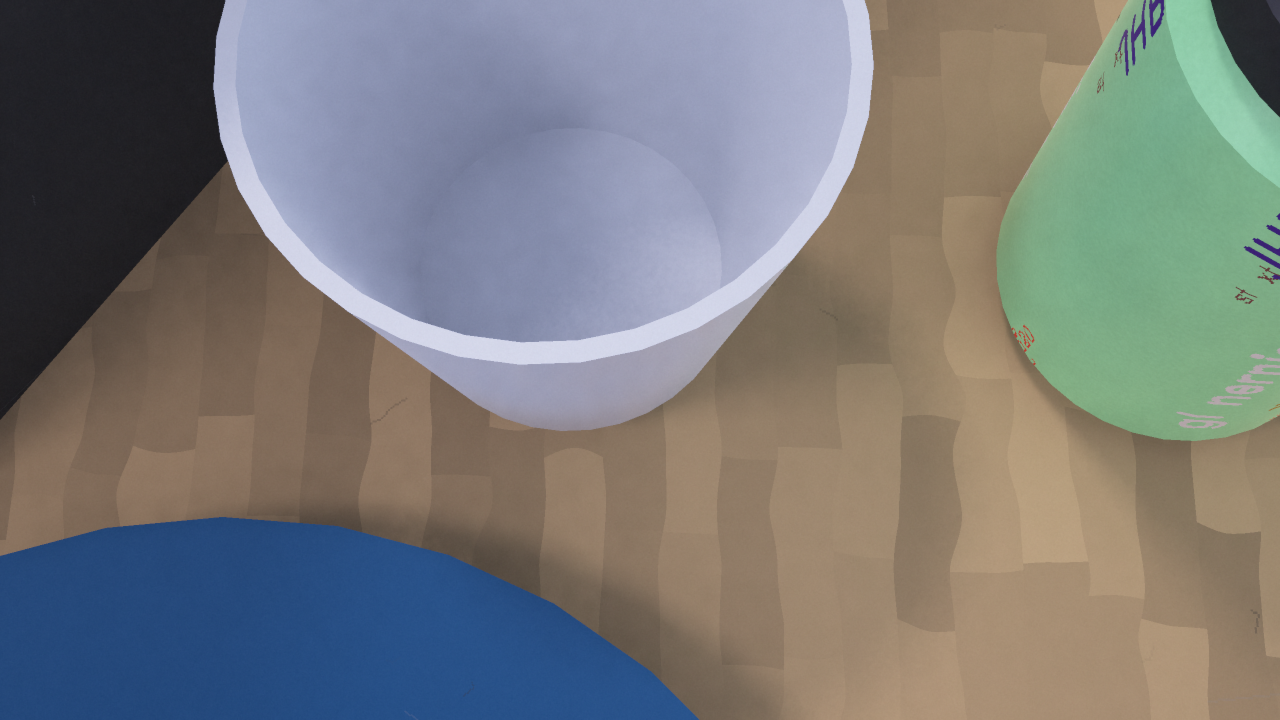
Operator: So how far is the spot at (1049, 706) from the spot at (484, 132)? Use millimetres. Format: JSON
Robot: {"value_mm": 148}
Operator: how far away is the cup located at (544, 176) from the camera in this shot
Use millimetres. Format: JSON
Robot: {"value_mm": 281}
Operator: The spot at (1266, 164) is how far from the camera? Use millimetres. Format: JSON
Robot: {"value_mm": 177}
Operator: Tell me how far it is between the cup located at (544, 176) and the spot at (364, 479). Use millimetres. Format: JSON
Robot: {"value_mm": 68}
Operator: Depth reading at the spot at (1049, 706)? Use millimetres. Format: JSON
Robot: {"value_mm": 255}
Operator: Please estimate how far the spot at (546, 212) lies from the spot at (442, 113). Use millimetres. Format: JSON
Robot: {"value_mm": 29}
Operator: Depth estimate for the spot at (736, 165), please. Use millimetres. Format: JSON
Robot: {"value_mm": 259}
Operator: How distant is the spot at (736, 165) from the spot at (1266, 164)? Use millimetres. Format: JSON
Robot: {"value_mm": 102}
